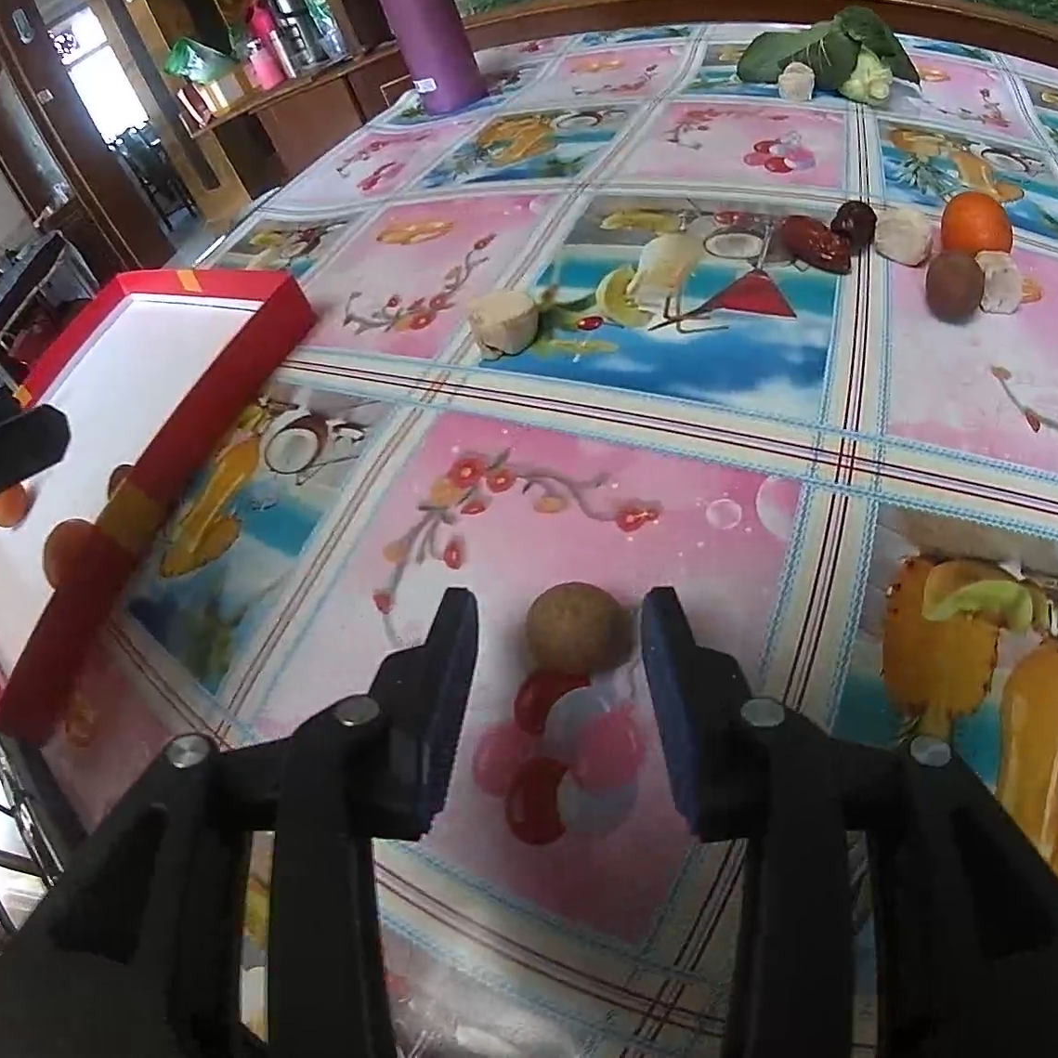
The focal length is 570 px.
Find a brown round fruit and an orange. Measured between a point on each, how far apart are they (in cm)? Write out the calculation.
Brown round fruit: at (574, 623), depth ≈ 12.2 cm
Orange: at (977, 225), depth ≈ 16.0 cm
Offset in the image plane ≈ 20.1 cm
Depth offset = 16.0 - 12.2 = 3.8 cm
Total distance = √(offset in the image plane² + depth offset²) = √(20.1² + 3.8²) = 20.5 cm
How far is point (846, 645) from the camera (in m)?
0.12
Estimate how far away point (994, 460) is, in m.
0.13
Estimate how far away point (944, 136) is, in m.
0.25
